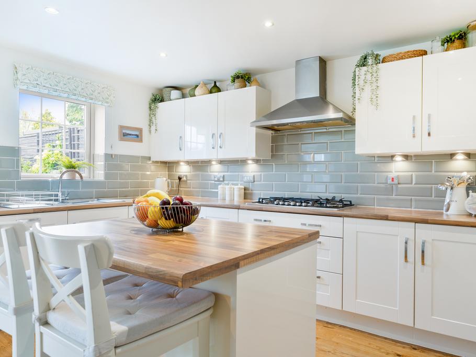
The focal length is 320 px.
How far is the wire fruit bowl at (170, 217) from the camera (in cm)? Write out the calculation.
Opposite edges: (134, 216), (198, 216)
Physical size ≈ 29.7 cm
Size in the image = 198 - 134 = 64 px
Depth = focal length · physical size / size in the image = 320 · 29.7 / 64 = 148.5 cm
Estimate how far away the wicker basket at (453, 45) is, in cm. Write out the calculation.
Opposite edges: (445, 46), (465, 43)
Physical size ≈ 15.7 cm
Size in the image = √((465 - 445)² + (46 - 43)²) = 20 px
Depth = focal length · physical size / size in the image = 320 · 15.7 / 20 = 251.2 cm
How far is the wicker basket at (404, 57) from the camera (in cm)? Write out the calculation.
Opposite edges: (381, 59), (427, 51)
Physical size ≈ 38.1 cm
Size in the image = √((427 - 381)² + (59 - 51)²) = 47 px
Depth = focal length · physical size / size in the image = 320 · 38.1 / 47 = 259.4 cm
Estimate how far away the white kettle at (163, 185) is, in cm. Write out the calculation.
Opposite edges: (154, 185), (171, 185)
Physical size ≈ 22.2 cm
Size in the image = 171 - 154 = 17 px
Depth = focal length · physical size / size in the image = 320 · 22.2 / 17 = 417.9 cm
